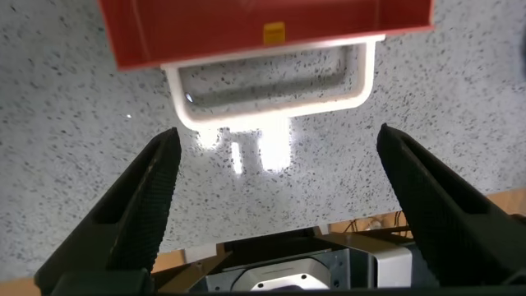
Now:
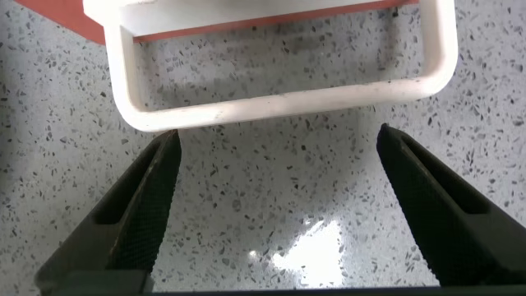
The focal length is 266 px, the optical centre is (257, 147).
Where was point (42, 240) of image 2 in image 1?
[43, 16]
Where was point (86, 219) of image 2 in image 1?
on the gripper
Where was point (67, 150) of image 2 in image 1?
out of view
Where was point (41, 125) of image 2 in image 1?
out of view
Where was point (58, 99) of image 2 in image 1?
out of view
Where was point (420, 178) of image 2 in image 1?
on the gripper
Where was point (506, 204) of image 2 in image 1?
out of view
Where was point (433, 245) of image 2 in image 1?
on the gripper
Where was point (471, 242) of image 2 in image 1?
on the gripper
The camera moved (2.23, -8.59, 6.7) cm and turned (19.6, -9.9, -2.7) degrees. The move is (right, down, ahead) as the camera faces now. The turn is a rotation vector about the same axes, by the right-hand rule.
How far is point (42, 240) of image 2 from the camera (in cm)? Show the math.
Same point in image 1: (43, 16)
Lens distortion: small
Corrected for the turn = (43, 16) rotated by (-19.6, 9.9, 2.7) degrees = (129, 117)
Parallax in y = 117 - 240 = -123 px
Pixels from centre = 117 - 147 = -30 px
Depth = (focal length · move down - pixels from centre · move ahead) / parallax = (266 · (-8.59) - (-30) · 6.7) / (-123) = (-2284.94 - (-201)) / (-123) = -2083.94 / (-123) = 16.9 cm
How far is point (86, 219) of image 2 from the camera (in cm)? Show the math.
Same point in image 1: it moves with the camera, so can't triangulate
Depth by eye ≈ 7.3 cm
